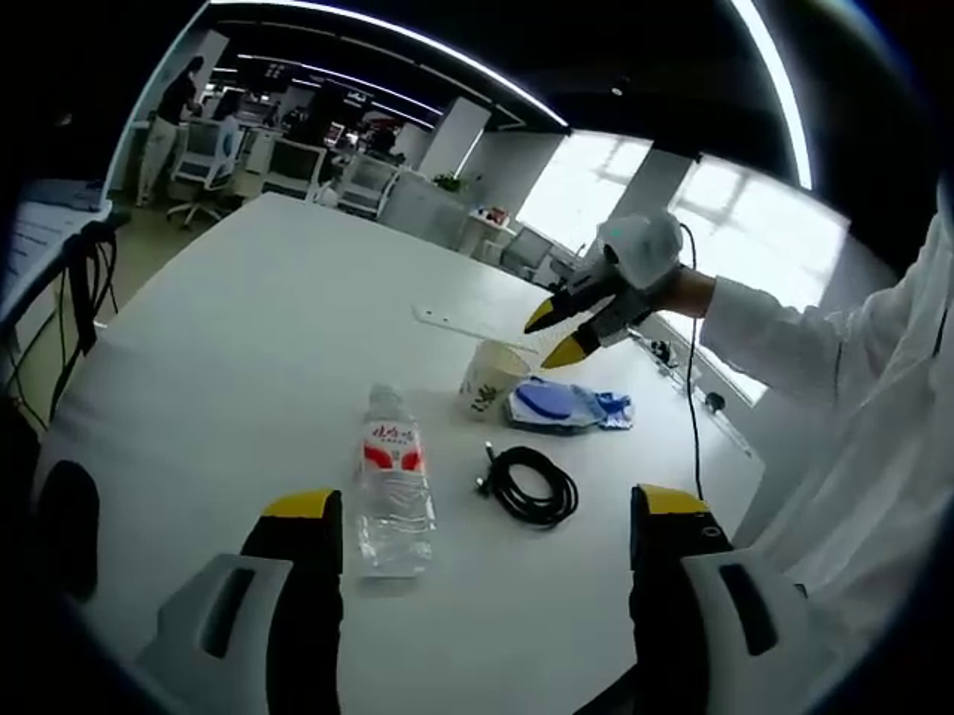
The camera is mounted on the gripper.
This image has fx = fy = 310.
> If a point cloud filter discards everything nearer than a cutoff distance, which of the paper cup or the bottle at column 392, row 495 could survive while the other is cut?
The paper cup.
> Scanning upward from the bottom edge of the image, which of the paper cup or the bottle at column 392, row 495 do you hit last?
The paper cup.
